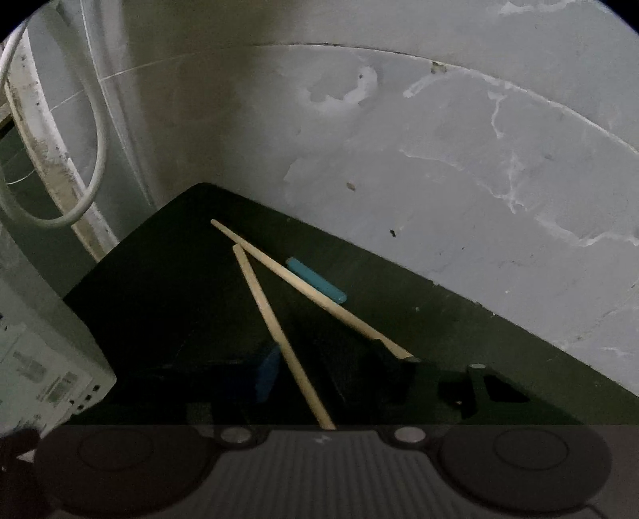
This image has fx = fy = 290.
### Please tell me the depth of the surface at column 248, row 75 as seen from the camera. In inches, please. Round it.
7 in

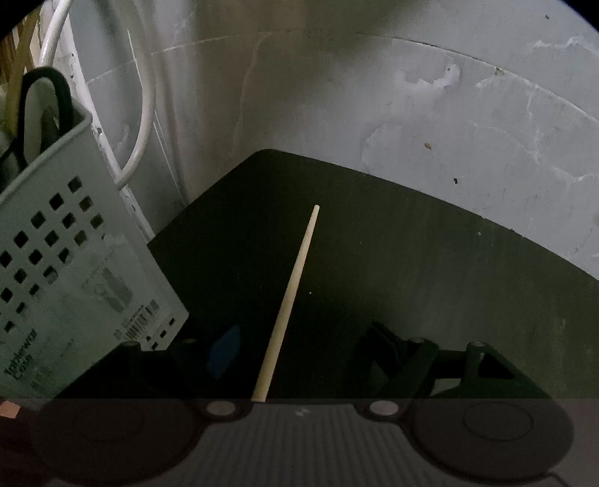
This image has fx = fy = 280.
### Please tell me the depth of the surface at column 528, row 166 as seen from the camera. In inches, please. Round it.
7 in

